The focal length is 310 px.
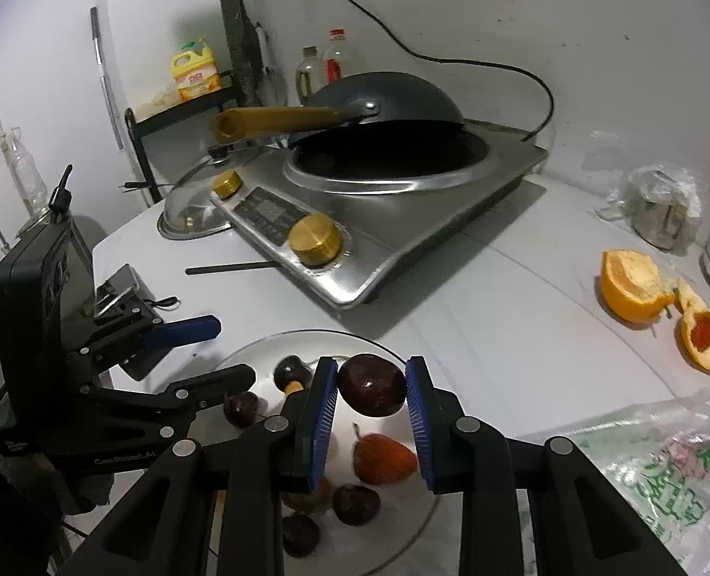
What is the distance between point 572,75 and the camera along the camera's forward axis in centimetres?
32.3

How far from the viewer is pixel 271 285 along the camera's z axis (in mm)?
340

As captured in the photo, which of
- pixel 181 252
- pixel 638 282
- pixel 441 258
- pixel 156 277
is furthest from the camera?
pixel 181 252

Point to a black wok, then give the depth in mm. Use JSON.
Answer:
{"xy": [380, 105], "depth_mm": 357}

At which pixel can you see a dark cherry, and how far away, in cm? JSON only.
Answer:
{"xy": [371, 384], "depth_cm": 10.9}

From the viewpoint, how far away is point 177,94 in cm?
72.9

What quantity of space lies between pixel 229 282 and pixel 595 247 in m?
0.468

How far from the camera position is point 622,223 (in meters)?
0.344

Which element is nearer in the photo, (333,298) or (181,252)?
(333,298)

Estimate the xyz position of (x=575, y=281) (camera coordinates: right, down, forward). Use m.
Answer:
(0.241, -0.007, 0.280)

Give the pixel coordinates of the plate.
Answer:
[415, 539]

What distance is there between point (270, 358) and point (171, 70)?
3.437 ft

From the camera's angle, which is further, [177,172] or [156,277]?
[177,172]

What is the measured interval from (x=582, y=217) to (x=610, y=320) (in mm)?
210

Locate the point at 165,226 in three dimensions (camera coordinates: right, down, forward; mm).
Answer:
(-365, -117, 511)

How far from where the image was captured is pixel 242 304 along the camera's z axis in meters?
0.322

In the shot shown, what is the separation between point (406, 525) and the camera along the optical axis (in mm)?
134

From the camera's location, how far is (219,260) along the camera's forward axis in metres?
0.395

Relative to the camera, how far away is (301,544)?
0.419ft

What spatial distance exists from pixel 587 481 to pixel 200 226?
1.881ft

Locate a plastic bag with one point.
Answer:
(668, 464)
